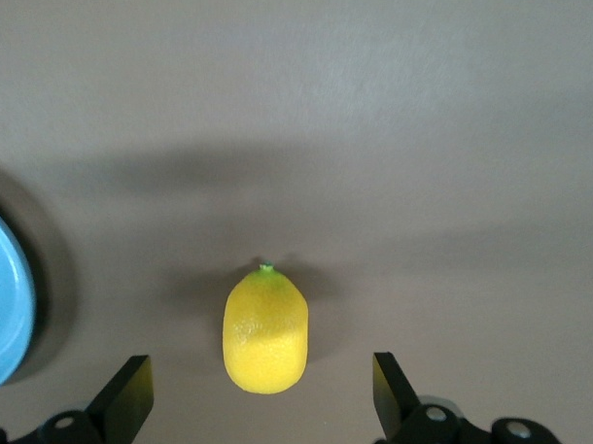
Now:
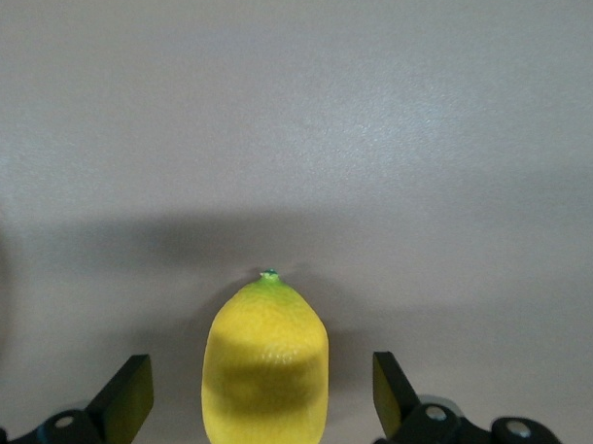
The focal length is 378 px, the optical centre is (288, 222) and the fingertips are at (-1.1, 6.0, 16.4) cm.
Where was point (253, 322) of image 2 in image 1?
[256, 302]
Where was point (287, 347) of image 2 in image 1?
[279, 319]
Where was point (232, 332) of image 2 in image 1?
[242, 309]
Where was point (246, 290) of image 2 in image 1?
[250, 278]
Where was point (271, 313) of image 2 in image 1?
[268, 295]
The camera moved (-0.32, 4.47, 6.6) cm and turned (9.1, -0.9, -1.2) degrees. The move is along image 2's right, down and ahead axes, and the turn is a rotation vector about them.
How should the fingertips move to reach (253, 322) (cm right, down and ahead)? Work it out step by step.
Same point in image 1: (256, 302)
Lens distortion: small
Corrected for the turn = (256, 302) rotated by (-9.1, 0.9, 1.2) degrees = (258, 367)
Parallax in y = 367 - 322 = 45 px
Pixels from centre = 367 - 222 = 145 px
Depth = (focal length * move down - pixels from centre * move ahead) / parallax = (378 * 4.47 - 145 * 6.6) / 45 = (1689.66 - 957) / 45 = 732.66 / 45 = 16.3 cm
Right of the camera = (x - centre x) * depth / focal length = (253 - 288) * 16.3 / 378 = -1.5 cm
Down from the camera = (y - centre y) * depth / focal length = (322 - 222) * 16.3 / 378 = 4.3 cm
Offset = (right, down, depth) - fingertips = (-1.5, 4.3, 16.3) - (-1.1, 6.0, 16.4) = (-0.4, -1.7, -0.1) cm
Is that point where the fingertips would close? maybe
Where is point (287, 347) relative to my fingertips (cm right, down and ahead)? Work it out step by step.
Same point in image 1: (279, 319)
Lens distortion: small
Corrected for the turn = (279, 319) rotated by (-9.1, 0.9, 1.2) degrees = (282, 386)
Parallax in y = 386 - 347 = 39 px
Pixels from centre = 386 - 222 = 164 px
Depth = (focal length * move down - pixels from centre * move ahead) / parallax = (378 * 4.47 - 164 * 6.6) / 39 = (1689.66 - 1082.4) / 39 = 607.26 / 39 = 15.6 cm
Right of the camera = (x - centre x) * depth / focal length = (287 - 288) * 15.6 / 378 = 0.0 cm
Down from the camera = (y - centre y) * depth / focal length = (347 - 222) * 15.6 / 378 = 5.2 cm
Offset = (right, down, depth) - fingertips = (0.0, 5.2, 15.6) - (-1.1, 6.0, 16.4) = (1.1, -0.8, -0.8) cm
Is that point where the fingertips would close? yes
